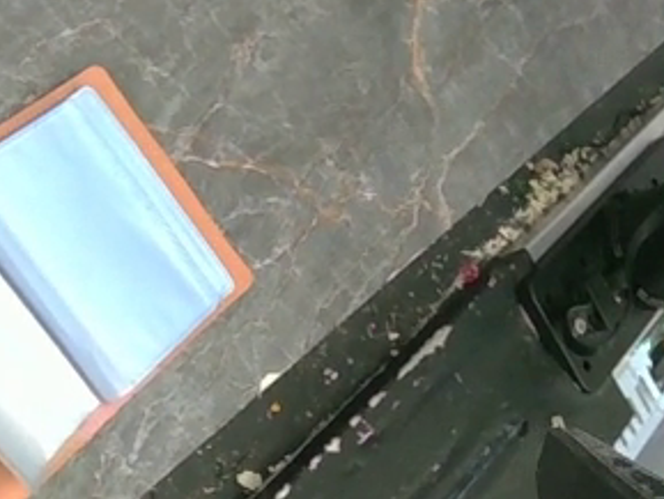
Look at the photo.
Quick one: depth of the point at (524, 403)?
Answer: 49.0 centimetres
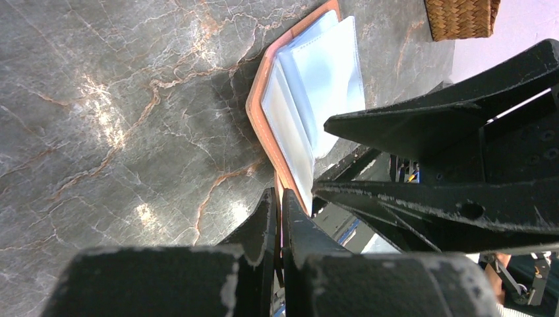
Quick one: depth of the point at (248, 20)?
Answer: 17.2 centimetres
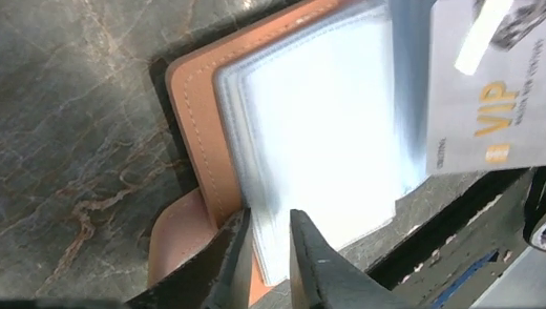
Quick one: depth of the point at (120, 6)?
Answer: 10.1 centimetres
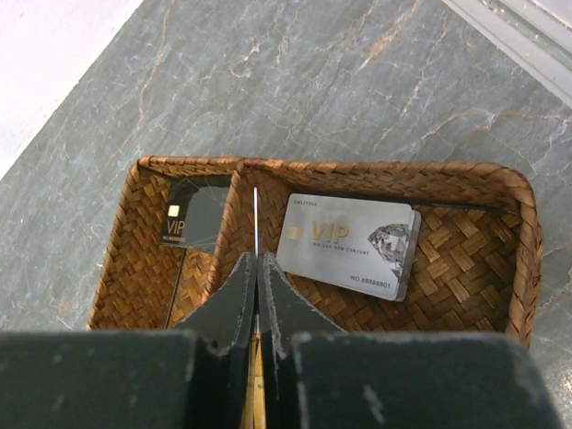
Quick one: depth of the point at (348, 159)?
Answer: 28.7 centimetres
